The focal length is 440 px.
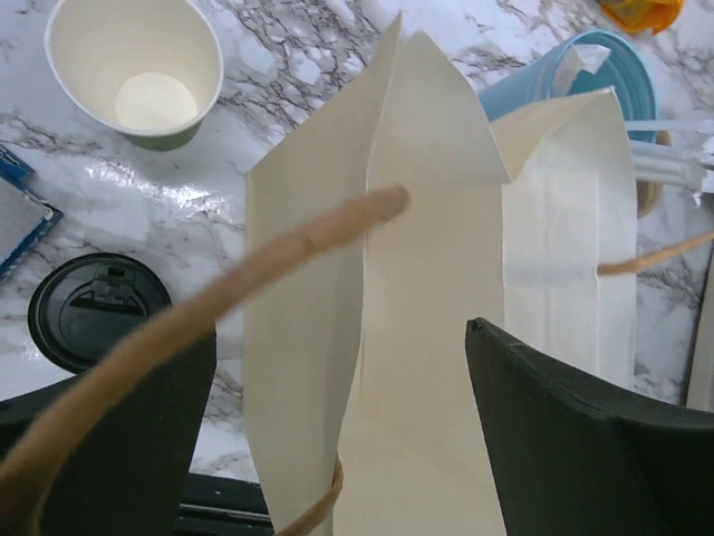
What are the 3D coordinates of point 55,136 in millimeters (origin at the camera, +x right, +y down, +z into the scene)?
(-226, -101, 321)

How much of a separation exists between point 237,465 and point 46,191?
26.6cm

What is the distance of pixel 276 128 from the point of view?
37.6cm

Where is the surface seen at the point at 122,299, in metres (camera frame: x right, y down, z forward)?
(-0.181, 0.020, 0.329)

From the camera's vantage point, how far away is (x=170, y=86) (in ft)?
1.114

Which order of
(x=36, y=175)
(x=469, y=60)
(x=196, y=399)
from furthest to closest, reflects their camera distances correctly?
1. (x=469, y=60)
2. (x=36, y=175)
3. (x=196, y=399)

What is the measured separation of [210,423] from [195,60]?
28.2 cm

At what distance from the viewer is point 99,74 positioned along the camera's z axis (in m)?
0.285

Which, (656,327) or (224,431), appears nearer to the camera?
(224,431)

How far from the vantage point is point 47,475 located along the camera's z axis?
0.225ft

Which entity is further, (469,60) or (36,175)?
(469,60)

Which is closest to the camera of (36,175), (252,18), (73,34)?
(73,34)

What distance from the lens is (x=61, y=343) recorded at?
0.317 m

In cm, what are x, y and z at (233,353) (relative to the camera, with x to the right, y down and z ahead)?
(-10.8, 6.8, 37.2)

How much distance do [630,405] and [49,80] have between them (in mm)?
402

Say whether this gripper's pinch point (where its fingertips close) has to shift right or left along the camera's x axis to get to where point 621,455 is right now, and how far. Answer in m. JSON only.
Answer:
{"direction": "right", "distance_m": 0.043}

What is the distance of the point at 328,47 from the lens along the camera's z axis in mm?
388

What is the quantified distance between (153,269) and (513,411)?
31.9cm

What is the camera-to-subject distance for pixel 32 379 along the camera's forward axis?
32.4cm

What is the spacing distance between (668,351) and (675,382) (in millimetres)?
44

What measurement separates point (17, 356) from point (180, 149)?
0.197m

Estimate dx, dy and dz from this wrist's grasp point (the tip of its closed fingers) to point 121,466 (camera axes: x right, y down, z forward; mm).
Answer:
(-43, 21, -60)

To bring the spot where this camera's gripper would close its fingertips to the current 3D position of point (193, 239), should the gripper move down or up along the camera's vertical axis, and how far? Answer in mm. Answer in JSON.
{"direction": "up", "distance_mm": 46}

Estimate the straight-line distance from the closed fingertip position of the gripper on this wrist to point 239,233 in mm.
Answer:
246

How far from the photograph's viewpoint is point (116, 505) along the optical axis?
88mm

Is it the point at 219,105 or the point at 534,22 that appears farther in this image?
the point at 534,22

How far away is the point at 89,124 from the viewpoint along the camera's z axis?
32.8cm
